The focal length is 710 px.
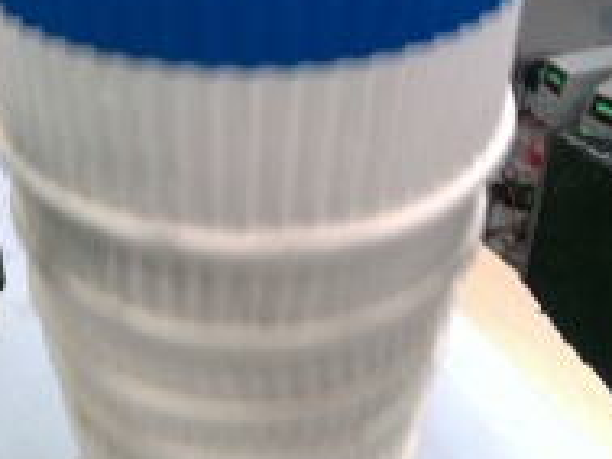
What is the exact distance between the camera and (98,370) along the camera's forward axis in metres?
0.112

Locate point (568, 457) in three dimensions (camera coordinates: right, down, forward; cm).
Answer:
(13.4, 11.8, 39.0)

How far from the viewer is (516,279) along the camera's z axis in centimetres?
49.1

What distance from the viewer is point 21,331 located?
1.357 ft

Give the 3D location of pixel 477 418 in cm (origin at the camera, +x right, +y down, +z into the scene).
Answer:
(9.1, 10.3, 40.1)

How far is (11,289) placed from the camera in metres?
0.437

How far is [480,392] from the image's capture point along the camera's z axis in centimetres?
41.5

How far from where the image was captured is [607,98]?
165.3cm

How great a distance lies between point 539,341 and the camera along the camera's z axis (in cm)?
44.9

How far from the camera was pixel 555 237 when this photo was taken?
0.111 meters

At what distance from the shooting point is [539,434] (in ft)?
1.304
